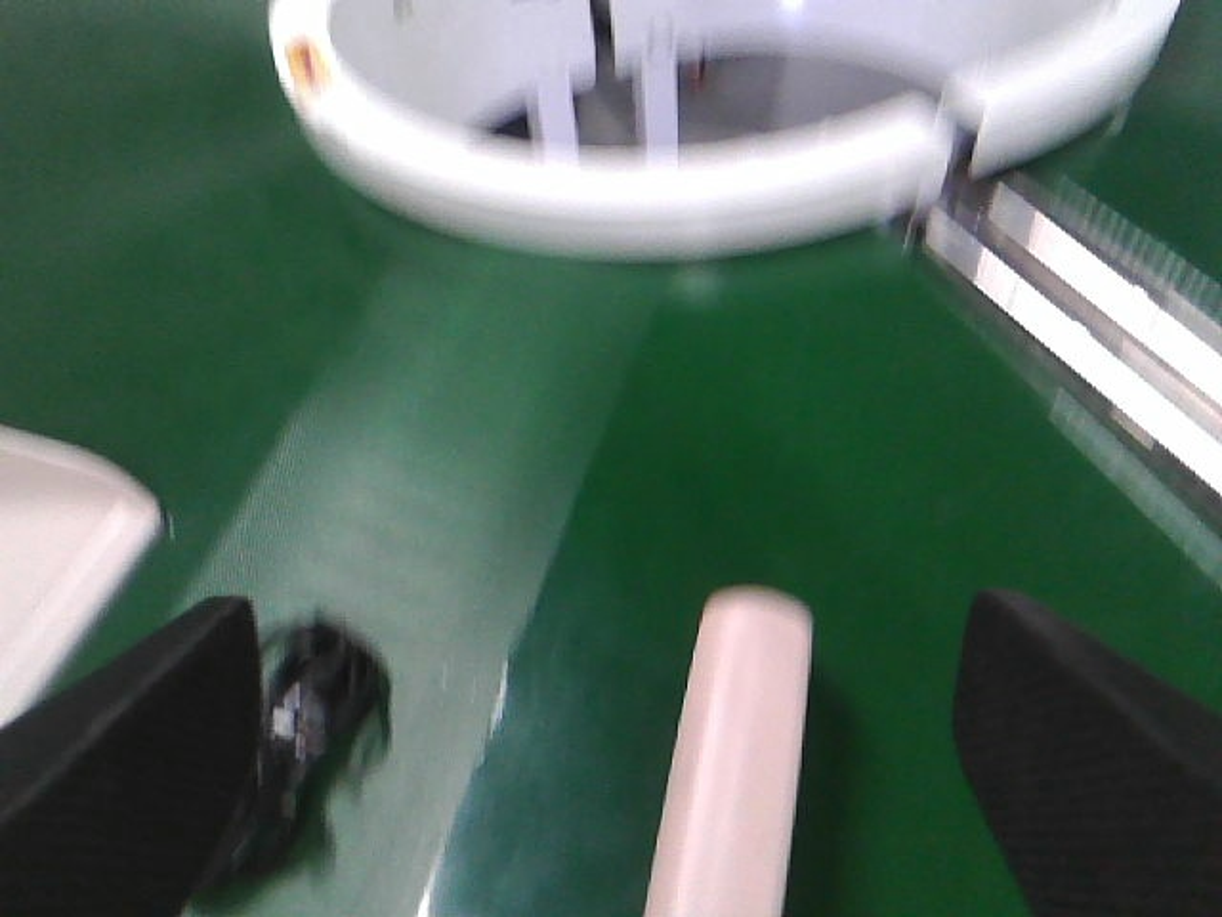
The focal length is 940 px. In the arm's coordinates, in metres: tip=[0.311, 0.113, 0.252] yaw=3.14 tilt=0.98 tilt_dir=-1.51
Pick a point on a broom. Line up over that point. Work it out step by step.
Broom: at (736, 746)
Where the gripper would land: (657, 899)
Offset right in the image ≈ 0.026 m
Offset up in the image ≈ 0.043 m
Image right, in the arm's axes = (cos(yaw), sin(yaw)) = (cos(3.14), sin(3.14)) = (-1.000, 0.002)
Image up, in the arm's axes = (-sin(yaw), cos(yaw)) = (-0.002, -1.000)
Move = offset right × image right + offset up × image up = 0.026 × (-1.000, 0.002) + 0.043 × (-0.002, -1.000) = (-0.026, -0.043) m
Goal = tip + move = (0.311, 0.113) + (-0.026, -0.043) = (0.285, 0.070) m
Distance to move = √((-0.026)² + (-0.043)²) = 0.050 m
Lined up to begin with (within 0.02 m)? 0.050 ≥ 0.02, so no
